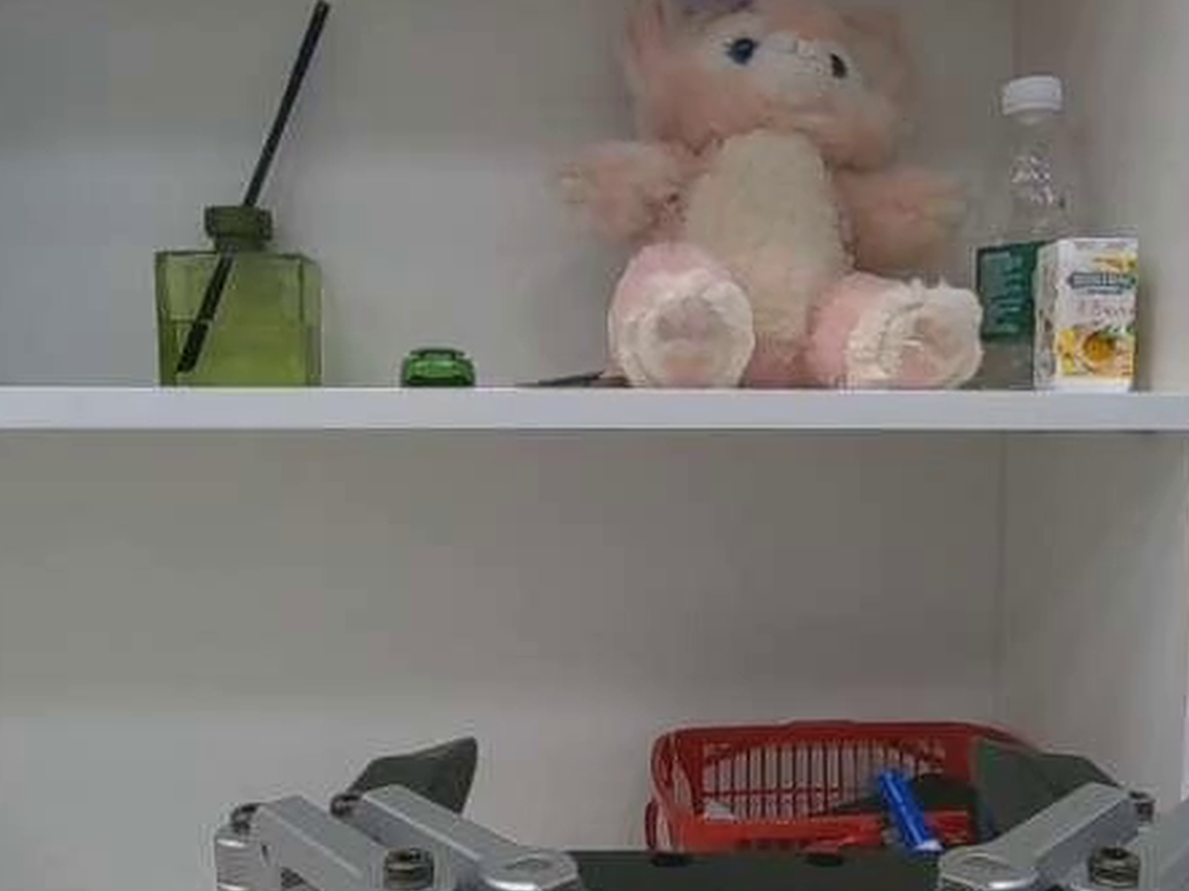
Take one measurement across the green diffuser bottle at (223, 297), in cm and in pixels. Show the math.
Physical span ≈ 9.9 cm
Endpoints: (156, 297), (320, 297)
Apparent span = 320 - 156 = 164 px
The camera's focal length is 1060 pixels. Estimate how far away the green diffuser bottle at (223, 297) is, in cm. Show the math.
Distance = focal length · physical span / apparent span = 1060 · 9.9 / 164 = 64.0 cm
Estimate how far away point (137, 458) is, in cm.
69.8
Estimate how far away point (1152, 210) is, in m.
0.55
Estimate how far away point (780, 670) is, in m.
0.75
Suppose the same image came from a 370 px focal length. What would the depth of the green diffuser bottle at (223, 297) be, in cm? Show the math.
Distance = focal length · physical span / apparent span = 370 · 9.9 / 164 = 22.3 cm
